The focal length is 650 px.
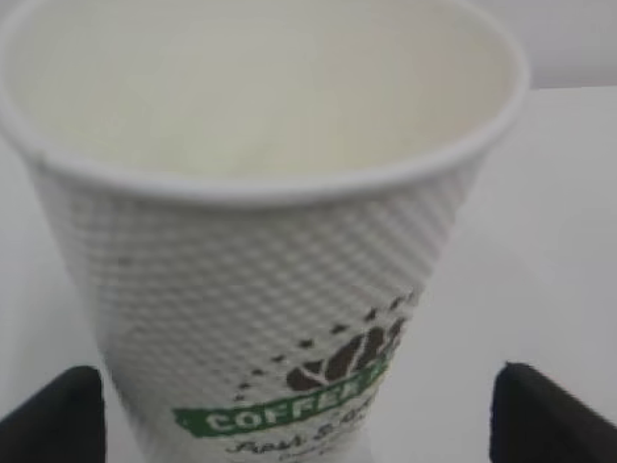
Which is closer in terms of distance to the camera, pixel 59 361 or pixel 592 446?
pixel 592 446

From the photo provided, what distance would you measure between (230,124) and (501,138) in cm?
19.6

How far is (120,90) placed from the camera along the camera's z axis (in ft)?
0.43

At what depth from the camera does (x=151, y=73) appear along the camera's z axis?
0.14m

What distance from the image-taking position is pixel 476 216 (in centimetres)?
27.8

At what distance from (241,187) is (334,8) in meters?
0.08

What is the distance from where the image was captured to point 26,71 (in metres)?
0.10

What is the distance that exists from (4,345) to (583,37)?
356 mm

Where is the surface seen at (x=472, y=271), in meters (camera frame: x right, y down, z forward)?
(0.063, 0.015, 0.250)

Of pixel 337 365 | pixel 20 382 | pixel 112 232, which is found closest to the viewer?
pixel 112 232

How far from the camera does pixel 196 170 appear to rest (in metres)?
0.16

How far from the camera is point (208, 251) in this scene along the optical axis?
0.266 ft

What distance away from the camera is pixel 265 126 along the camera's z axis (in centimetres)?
16.1

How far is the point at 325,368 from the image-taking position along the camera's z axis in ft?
0.37

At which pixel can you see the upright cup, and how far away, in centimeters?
(261,251), 8.2 centimeters

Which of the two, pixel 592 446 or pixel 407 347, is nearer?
pixel 592 446

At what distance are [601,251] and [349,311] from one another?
0.20 meters

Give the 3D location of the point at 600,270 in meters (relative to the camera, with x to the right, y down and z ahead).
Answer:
(0.114, 0.015, 0.259)
